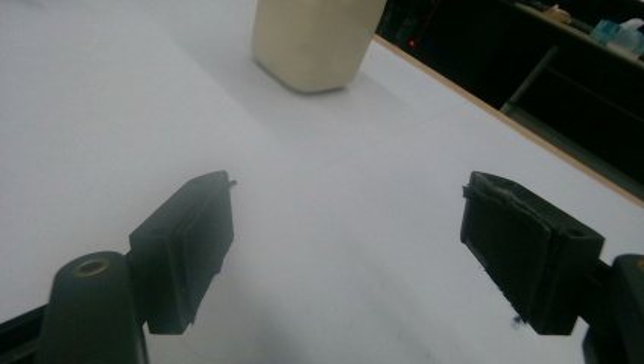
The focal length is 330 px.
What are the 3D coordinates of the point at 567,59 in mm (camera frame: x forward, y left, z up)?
(1295, -972, 483)

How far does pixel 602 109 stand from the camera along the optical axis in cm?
129.6

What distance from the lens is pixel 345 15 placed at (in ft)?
0.781

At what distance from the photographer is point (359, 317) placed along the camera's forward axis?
146 mm

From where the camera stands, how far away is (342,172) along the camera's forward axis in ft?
0.723

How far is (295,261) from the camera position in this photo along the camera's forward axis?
0.515 ft

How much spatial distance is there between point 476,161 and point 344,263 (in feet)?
0.624

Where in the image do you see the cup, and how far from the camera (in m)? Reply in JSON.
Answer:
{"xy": [316, 41], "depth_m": 0.244}

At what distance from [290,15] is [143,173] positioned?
6.10 inches

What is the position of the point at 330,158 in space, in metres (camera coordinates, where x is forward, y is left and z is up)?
(0.227, -0.006, 0.016)

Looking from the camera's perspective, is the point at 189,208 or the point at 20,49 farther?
the point at 20,49

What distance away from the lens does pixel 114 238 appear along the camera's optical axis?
136 mm

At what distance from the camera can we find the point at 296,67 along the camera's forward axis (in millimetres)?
258

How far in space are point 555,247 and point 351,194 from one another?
0.466 ft

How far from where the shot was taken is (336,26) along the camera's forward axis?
9.49 inches

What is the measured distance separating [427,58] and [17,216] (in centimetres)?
194.6

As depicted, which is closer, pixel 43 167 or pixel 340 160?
pixel 43 167

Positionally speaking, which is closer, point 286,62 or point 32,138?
point 32,138
